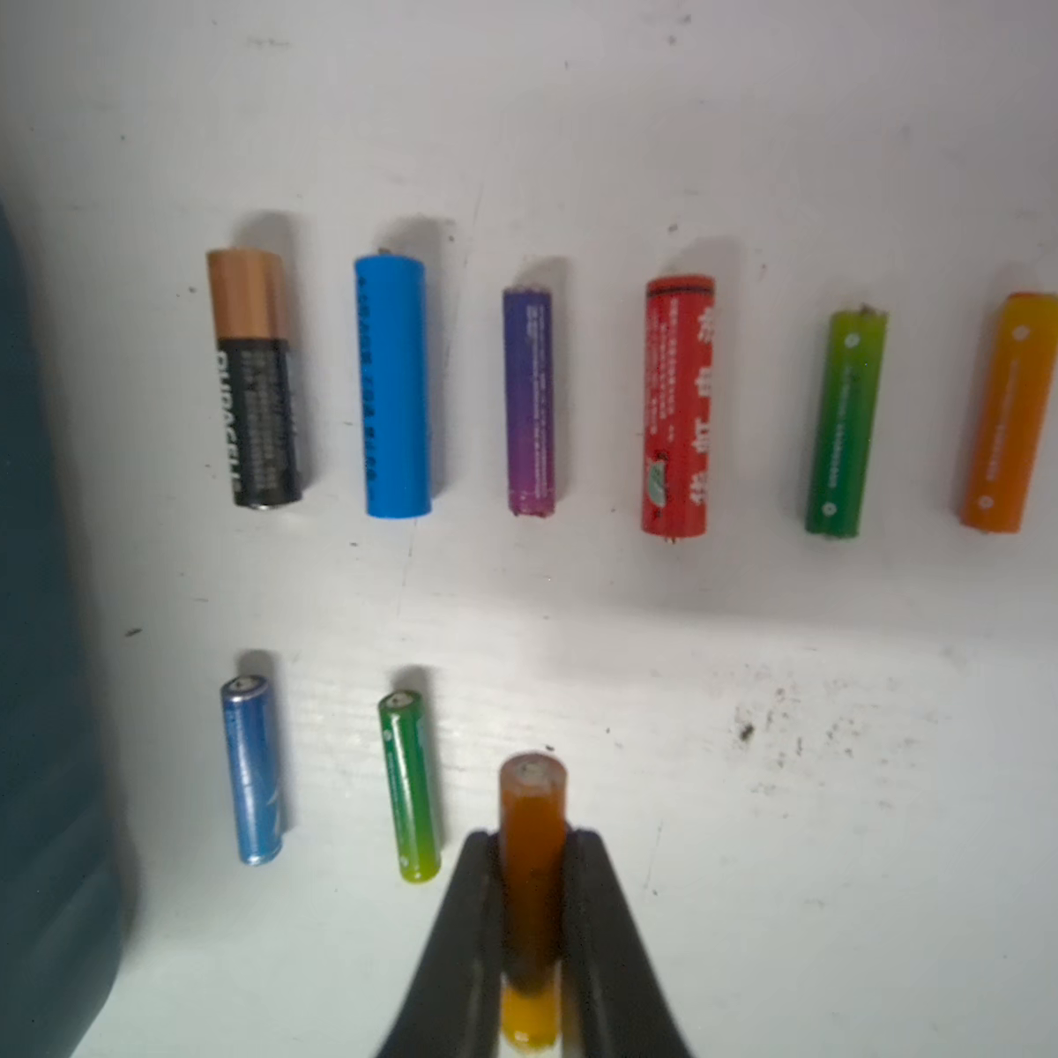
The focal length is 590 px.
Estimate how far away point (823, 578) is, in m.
0.13
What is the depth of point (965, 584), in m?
0.13
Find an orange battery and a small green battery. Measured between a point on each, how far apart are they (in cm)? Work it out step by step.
Orange battery: pixel (530, 852), depth ≈ 8.4 cm
Small green battery: pixel (411, 788), depth ≈ 13.9 cm
Gap across the image ≈ 3.0 cm
Depth gap = 13.9 - 8.4 = 5.5 cm
Straight-line distance = √(gap across the image² + depth gap²) = √(3.0² + 5.5²) = 6.3 cm
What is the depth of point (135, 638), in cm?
14.6
